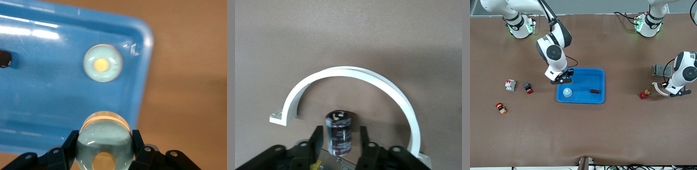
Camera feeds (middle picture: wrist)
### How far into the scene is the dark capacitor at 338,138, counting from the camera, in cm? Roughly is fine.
It's 15 cm away.

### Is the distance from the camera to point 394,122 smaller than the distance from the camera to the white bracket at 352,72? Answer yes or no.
No

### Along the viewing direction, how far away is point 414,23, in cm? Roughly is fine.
It's about 13 cm away.

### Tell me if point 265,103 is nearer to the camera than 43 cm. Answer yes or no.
Yes

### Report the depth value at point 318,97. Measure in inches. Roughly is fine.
Roughly 7 in from the viewpoint.

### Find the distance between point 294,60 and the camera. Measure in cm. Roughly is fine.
I'd estimate 17 cm.

